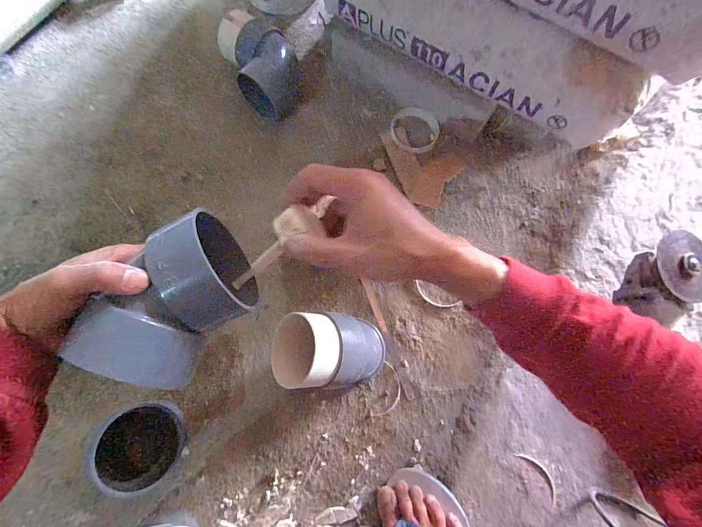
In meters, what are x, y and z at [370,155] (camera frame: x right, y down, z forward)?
(0.036, -0.203, 0.632)

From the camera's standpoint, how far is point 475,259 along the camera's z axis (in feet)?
0.77

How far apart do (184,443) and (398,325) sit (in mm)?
371

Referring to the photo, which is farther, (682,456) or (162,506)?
(162,506)

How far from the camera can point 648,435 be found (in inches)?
8.66

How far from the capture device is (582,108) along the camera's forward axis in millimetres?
514

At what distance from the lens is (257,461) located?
48.3 cm

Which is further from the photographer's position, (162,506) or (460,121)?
(460,121)

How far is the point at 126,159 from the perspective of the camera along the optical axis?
0.63 m

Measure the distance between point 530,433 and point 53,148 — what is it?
0.98 meters

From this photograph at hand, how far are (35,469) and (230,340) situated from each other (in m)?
0.33

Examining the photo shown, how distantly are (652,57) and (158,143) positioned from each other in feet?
2.60

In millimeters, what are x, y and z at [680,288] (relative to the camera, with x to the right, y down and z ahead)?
(429, 33, 453)

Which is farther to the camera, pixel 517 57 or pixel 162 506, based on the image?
pixel 517 57

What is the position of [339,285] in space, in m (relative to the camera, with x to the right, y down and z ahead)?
(-0.020, 0.036, 0.555)

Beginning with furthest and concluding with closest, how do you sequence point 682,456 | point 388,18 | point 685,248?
point 388,18 → point 685,248 → point 682,456

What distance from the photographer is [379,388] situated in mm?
514

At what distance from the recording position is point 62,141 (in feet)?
2.13

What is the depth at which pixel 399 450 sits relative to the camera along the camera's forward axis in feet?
1.60

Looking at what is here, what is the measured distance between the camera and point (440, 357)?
0.53m

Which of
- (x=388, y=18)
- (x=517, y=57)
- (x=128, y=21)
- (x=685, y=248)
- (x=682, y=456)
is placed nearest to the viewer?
(x=682, y=456)

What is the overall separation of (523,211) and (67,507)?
85.9 centimetres

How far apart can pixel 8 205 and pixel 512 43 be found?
907 millimetres
